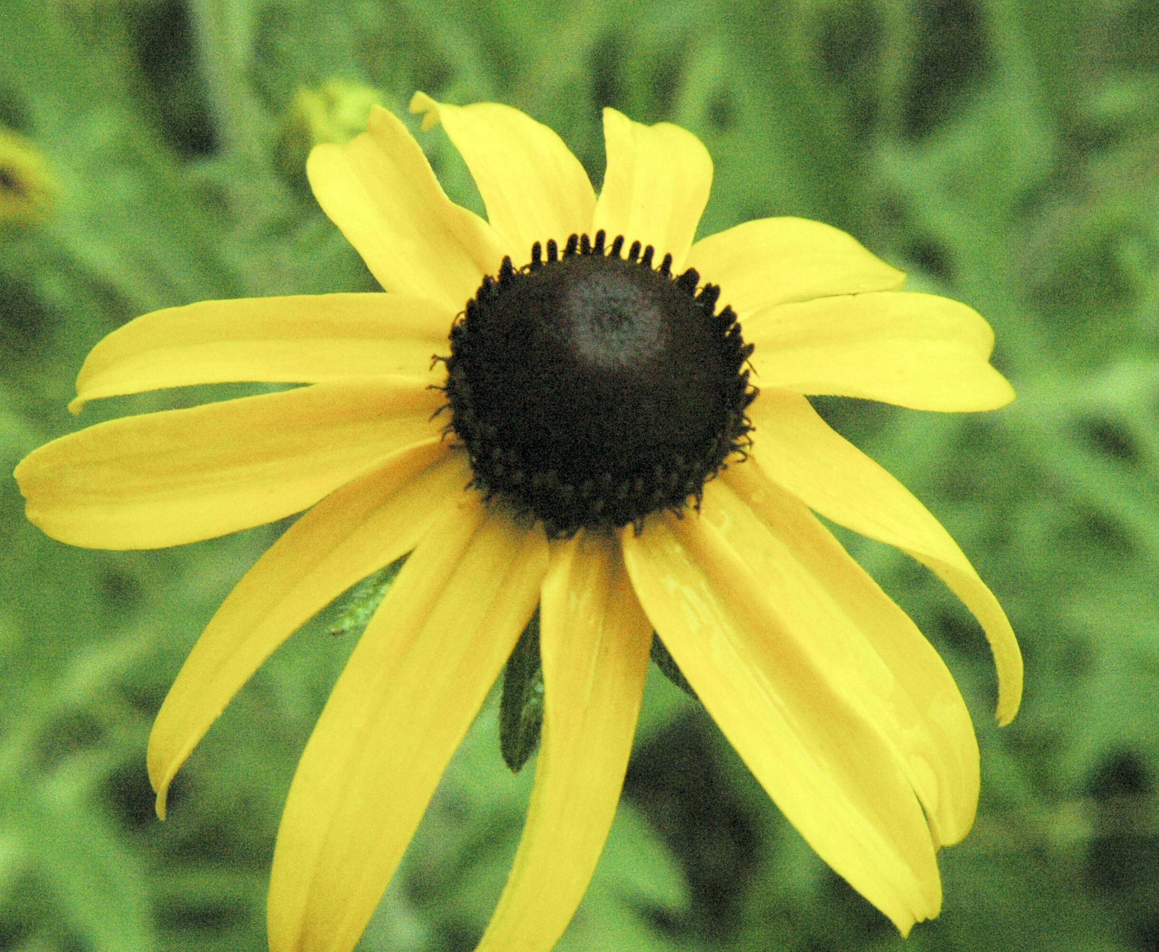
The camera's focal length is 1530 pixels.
### I'm trying to tell which is farther from the camera, the partially visible yellow flower at (322, 121) or the disc floret at (597, 385).
the partially visible yellow flower

### how long the yellow petal at (787, 716) is?
27 mm

### What's the grasp width for the elongated yellow petal at (217, 461)?
7 mm

### Can I get the width of the disc floret at (597, 385)?
17 mm

### How long is the elongated yellow petal at (217, 461), measured along its longest visible side?
23 mm

### Range to the green leaf at (522, 699)?
86 mm

